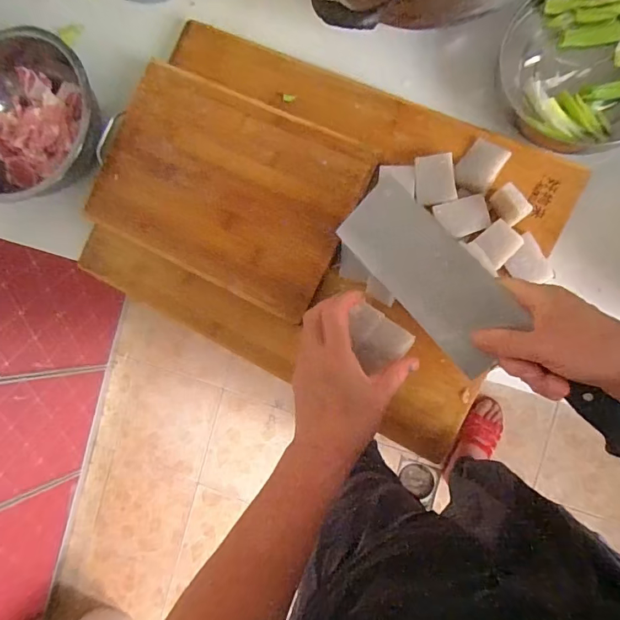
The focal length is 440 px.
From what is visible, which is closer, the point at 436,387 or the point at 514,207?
the point at 514,207

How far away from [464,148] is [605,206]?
0.476 feet

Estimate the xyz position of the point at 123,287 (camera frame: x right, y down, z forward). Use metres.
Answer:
(-0.212, -0.025, 0.495)

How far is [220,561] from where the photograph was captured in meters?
0.291

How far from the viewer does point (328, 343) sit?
365 mm

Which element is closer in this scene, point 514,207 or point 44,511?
point 514,207

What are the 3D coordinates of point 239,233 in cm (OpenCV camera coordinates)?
(-7.4, -8.1, 45.7)

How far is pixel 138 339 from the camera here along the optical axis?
1284 millimetres

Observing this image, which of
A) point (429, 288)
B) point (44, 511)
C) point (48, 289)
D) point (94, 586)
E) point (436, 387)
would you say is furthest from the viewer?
point (94, 586)

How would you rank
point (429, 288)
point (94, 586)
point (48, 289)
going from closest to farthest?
1. point (429, 288)
2. point (48, 289)
3. point (94, 586)

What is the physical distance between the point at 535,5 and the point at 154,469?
1.360 m

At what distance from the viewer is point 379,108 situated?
439 mm

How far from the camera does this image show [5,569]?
1.000 m

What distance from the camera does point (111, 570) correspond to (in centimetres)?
126.3

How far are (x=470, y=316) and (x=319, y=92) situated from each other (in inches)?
10.80

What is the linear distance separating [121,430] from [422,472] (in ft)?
2.931

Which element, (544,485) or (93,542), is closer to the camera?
(544,485)

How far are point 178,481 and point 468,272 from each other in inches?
47.75

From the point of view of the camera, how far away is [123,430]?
1.319 meters

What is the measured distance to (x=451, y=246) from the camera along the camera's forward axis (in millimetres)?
366

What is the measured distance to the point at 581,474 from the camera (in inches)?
42.83

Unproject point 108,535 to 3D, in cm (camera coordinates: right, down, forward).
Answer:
(-59.8, 66.9, 129.4)

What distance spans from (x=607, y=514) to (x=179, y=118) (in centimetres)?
125.8
